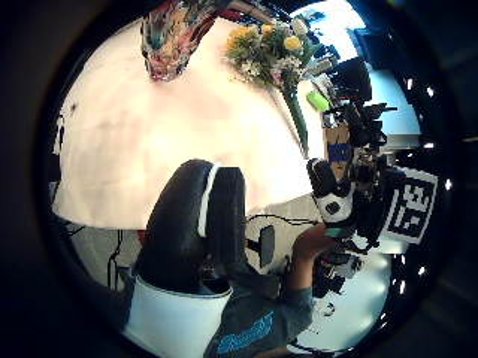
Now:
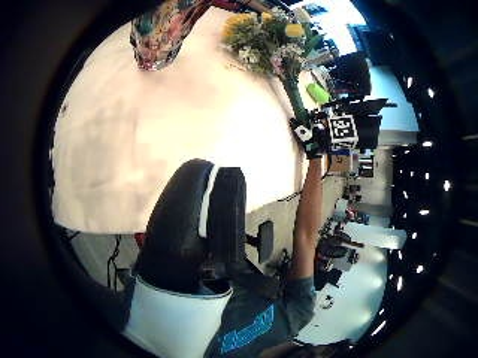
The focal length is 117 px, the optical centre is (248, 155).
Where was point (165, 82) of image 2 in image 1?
[174, 93]
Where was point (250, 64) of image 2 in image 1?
[251, 77]
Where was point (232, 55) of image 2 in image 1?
[235, 68]
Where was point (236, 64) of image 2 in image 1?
[239, 77]
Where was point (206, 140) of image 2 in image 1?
[212, 148]
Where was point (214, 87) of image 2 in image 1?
[219, 99]
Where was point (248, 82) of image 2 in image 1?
[250, 94]
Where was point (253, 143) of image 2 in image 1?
[254, 151]
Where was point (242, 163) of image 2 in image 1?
[244, 169]
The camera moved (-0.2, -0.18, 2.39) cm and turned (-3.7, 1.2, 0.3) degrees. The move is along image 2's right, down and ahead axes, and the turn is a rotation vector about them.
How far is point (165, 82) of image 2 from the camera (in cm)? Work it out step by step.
Same point in image 1: (174, 93)
Lens distortion: too large to triangulate
Depth by eye ~ 17.4 cm
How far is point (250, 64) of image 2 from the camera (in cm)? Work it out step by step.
Same point in image 1: (251, 77)
Lens distortion: too large to triangulate
Depth by eye ~ 30.9 cm
